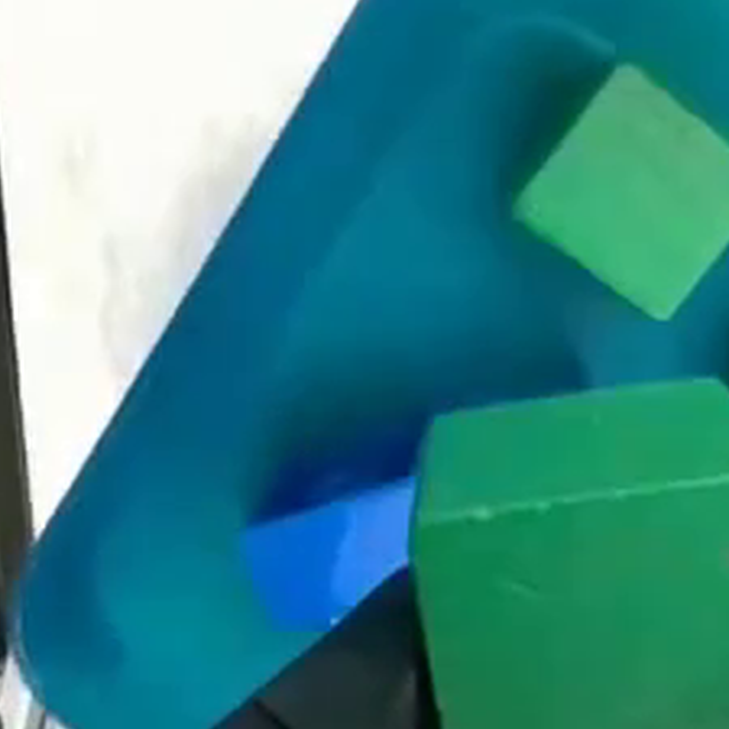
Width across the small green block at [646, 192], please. Roughly 2.9 centimetres
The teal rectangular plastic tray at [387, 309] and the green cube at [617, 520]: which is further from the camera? The teal rectangular plastic tray
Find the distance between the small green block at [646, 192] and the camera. Roughly 16.0 centimetres
